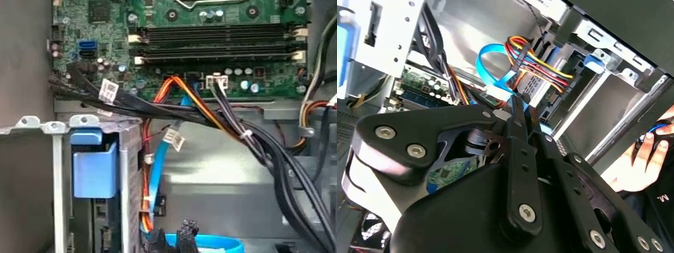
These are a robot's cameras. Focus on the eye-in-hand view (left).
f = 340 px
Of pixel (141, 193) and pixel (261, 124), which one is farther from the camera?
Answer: Pixel (261, 124).
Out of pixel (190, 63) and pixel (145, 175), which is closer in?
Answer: Pixel (145, 175).
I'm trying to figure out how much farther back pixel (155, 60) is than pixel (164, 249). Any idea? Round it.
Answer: 16 centimeters.
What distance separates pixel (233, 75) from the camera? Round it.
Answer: 32 centimeters.
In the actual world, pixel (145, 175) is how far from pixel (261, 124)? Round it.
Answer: 13 centimeters.
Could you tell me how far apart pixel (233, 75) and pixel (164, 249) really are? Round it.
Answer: 21 centimeters.
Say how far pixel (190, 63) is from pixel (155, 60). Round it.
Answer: 4 centimeters.
